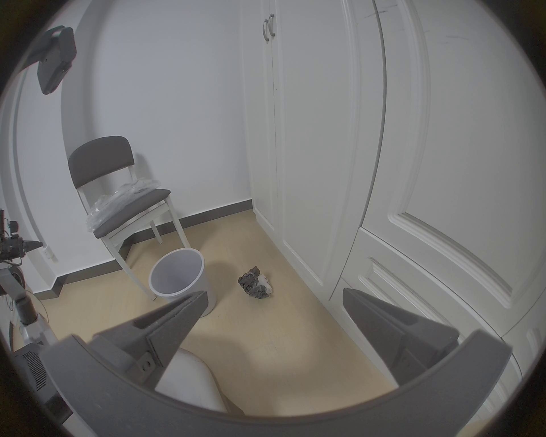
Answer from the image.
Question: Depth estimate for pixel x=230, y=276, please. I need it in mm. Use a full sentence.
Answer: Seen from the camera, pixel x=230, y=276 lies at a depth of 728mm.

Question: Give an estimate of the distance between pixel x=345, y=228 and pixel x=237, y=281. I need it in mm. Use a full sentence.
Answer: From pixel x=345, y=228 to pixel x=237, y=281 it is 588mm.

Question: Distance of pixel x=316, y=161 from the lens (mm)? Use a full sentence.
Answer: Seen from the camera, pixel x=316, y=161 lies at a depth of 367mm.

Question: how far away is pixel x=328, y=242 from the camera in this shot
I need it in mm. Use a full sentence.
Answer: The camera's distance to pixel x=328, y=242 comes out to 420mm.

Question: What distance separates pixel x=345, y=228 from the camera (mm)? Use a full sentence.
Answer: The camera sees pixel x=345, y=228 at a depth of 341mm.

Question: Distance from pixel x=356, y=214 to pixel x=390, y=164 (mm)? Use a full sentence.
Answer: The 3D distance between pixel x=390, y=164 and pixel x=356, y=214 comes to 131mm.

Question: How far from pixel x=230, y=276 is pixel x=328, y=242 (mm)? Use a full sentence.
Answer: The straight-line distance between pixel x=328, y=242 and pixel x=230, y=276 is 546mm.

